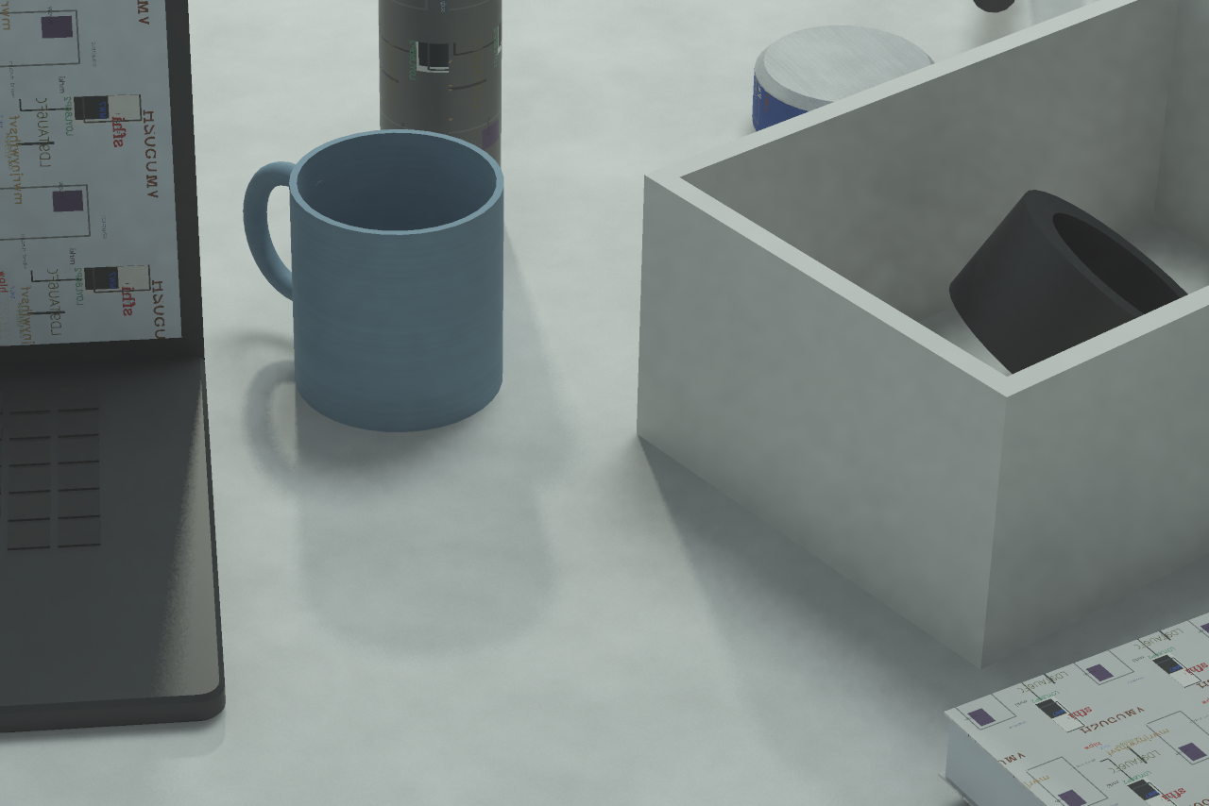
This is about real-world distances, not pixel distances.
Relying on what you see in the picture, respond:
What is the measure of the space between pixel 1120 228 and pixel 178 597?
1.602 feet

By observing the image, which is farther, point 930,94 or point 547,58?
point 547,58

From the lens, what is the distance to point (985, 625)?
1.345 m

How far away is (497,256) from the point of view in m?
1.471

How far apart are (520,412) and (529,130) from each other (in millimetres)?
240

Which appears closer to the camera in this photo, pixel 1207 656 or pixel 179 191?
pixel 1207 656

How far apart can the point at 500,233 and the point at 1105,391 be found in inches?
10.68

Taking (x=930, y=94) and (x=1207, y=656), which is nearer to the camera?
(x=1207, y=656)

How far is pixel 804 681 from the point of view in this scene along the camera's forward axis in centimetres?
134.8

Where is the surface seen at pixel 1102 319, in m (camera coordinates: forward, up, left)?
(1.410, 0.032, -0.192)

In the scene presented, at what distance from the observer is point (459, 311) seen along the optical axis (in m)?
1.461

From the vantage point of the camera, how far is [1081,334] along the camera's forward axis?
1.413 meters

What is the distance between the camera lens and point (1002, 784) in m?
1.252

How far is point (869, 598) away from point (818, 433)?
0.066 metres

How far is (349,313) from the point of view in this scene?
145.6 centimetres

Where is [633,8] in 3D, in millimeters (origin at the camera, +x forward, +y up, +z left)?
(1804, 194, -14)

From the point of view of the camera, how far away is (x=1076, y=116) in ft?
5.132

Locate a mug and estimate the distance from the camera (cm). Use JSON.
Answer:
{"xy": [384, 291], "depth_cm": 144.6}
